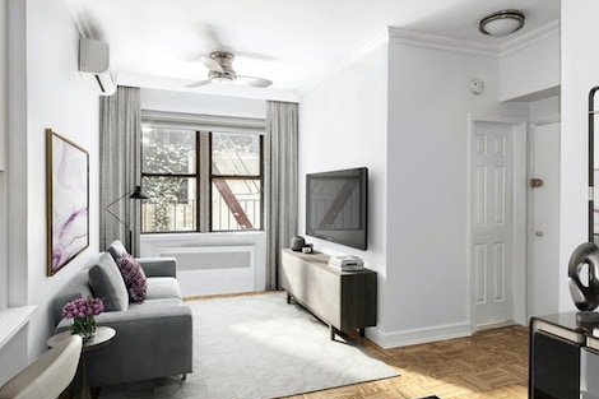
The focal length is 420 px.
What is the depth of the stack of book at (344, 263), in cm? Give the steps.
Endpoints: (328, 263), (364, 263)
True size: about 32.3 cm
Size in the image = 364 - 328 = 36 px
Distance from the camera = focal length * true size / size in the image = 420 * 32.3 / 36 = 376.8 cm
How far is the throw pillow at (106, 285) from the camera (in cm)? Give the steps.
Endpoints: (101, 253), (123, 311)
True size: about 41.5 cm
Size in the image = sqrt((123 - 101)^2 + (311 - 253)^2) = 62 px
Distance from the camera = focal length * true size / size in the image = 420 * 41.5 / 62 = 281.1 cm
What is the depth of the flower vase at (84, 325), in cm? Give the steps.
Endpoints: (72, 326), (97, 326)
True size: about 13.5 cm
Size in the image = 97 - 72 = 25 px
Distance from the camera = focal length * true size / size in the image = 420 * 13.5 / 25 = 226.8 cm
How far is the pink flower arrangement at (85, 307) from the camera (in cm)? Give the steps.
Endpoints: (62, 311), (103, 305)
True size: about 22.6 cm
Size in the image = sqrt((103 - 62)^2 + (311 - 305)^2) = 41 px
Distance from the camera = focal length * true size / size in the image = 420 * 22.6 / 41 = 231.5 cm
